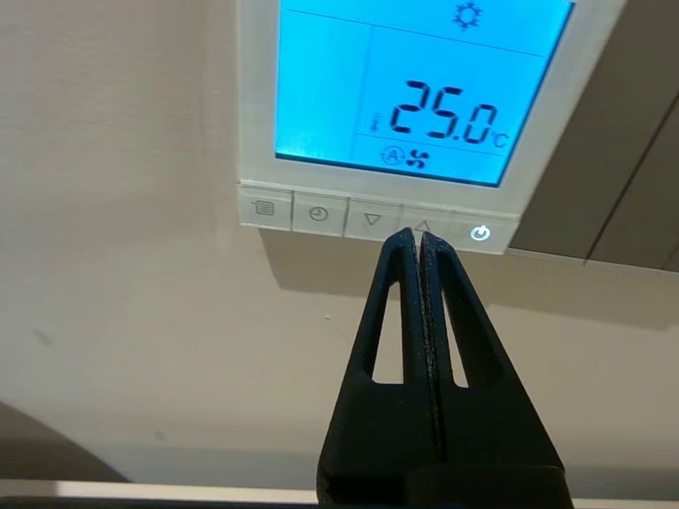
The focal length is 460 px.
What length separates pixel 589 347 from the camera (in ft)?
0.68

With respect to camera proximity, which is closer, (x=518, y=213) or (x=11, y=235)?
(x=518, y=213)

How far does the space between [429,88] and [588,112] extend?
0.04m

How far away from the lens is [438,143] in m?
0.12

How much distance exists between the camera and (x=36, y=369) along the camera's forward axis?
227 millimetres

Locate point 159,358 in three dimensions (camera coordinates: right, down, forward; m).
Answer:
(-0.083, 0.049, 0.220)

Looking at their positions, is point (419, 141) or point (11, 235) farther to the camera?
point (11, 235)

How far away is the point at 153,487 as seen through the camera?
253 mm

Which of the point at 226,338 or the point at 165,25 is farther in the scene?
the point at 226,338

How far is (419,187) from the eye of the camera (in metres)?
0.13

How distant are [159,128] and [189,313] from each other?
0.277 ft

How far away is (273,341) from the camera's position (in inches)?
8.19

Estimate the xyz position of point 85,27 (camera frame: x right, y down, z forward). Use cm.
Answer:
(-6.4, -5.8, 12.3)

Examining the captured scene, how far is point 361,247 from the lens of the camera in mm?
169

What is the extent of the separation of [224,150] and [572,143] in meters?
0.10

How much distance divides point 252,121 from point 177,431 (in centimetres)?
21.0

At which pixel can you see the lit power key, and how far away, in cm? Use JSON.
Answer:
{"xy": [480, 233], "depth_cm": 14.1}

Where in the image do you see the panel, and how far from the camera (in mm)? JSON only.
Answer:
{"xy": [537, 123], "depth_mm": 117}

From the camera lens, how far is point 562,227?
0.462ft
